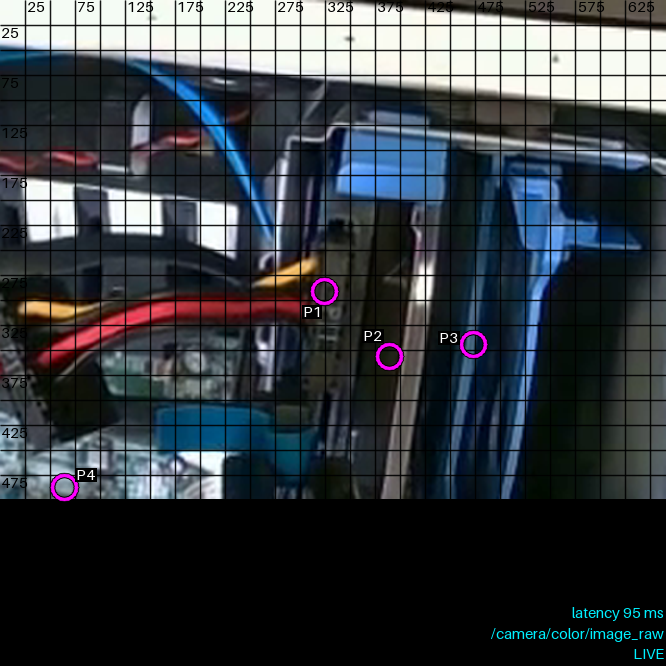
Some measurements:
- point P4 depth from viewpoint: 13 inches.
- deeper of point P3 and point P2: Point P3.
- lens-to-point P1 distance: 6 inches.
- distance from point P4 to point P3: 7 inches.
